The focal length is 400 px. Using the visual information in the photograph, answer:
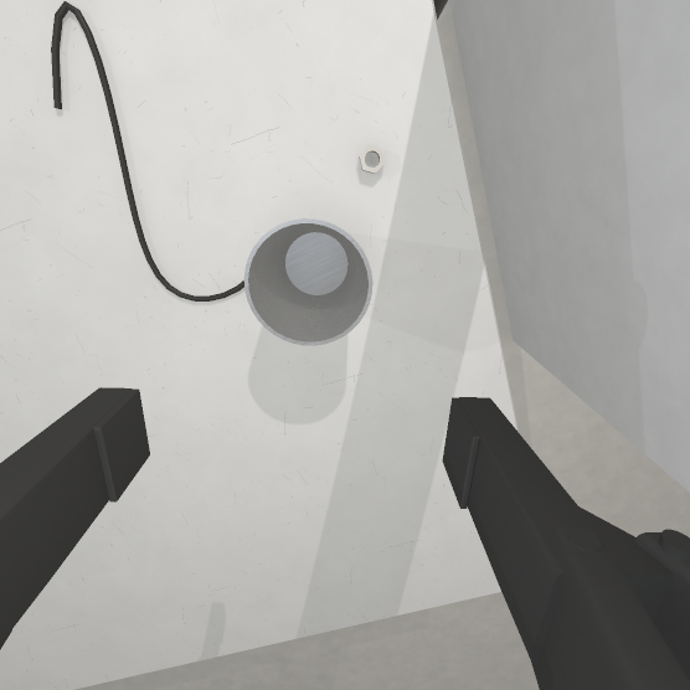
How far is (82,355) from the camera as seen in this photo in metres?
0.403

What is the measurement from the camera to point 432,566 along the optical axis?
0.506 meters

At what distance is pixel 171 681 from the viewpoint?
67.80 inches

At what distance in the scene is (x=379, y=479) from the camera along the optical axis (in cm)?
45.8

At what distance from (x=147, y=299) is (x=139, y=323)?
0.026 m

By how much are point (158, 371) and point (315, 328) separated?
7.69 inches

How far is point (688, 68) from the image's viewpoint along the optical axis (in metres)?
0.387

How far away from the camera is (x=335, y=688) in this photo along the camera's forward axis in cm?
174.3

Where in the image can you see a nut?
(380, 159)

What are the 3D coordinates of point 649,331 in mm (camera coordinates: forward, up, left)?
(559, 18, -425)

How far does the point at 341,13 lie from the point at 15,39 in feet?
0.828

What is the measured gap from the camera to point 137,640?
21.71 inches

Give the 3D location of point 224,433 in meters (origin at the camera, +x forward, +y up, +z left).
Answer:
(0.436, -0.096, 0.132)

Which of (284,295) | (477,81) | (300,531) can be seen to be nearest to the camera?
(284,295)

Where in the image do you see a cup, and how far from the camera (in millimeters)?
(308,282), 374 millimeters

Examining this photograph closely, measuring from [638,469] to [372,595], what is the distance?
1.260 metres

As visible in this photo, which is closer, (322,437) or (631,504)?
(322,437)

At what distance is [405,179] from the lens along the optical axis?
13.65 inches

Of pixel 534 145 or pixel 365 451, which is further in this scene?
pixel 534 145
